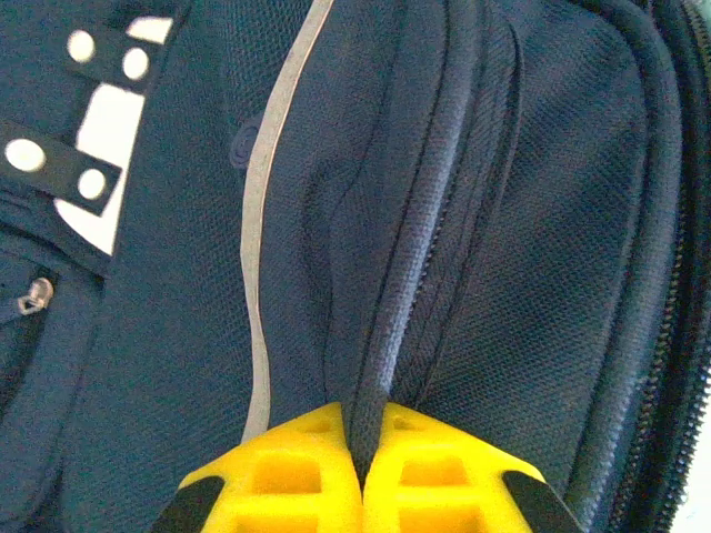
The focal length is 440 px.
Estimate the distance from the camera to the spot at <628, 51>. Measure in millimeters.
approx. 103 millimetres
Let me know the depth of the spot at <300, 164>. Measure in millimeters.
approx. 120 millimetres
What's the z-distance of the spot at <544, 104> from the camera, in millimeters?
approx. 102 millimetres
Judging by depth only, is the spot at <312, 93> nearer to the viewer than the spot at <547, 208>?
no
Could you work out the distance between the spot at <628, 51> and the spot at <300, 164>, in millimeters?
approx. 85 millimetres
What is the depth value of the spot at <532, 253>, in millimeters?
approx. 98 millimetres
